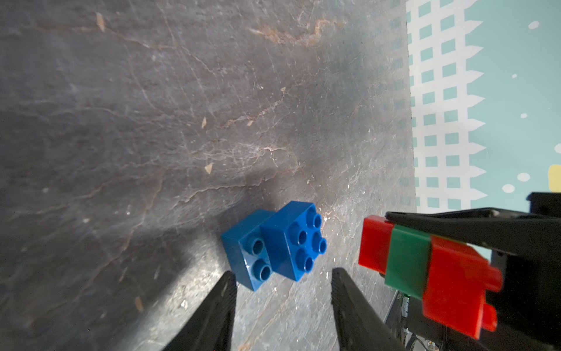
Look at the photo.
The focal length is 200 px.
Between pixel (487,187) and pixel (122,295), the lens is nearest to pixel (122,295).
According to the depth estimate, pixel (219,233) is 4.6 inches from the camera.
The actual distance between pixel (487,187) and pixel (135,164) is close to 30.1 inches.
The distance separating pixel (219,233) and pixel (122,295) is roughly 1.9 inches.
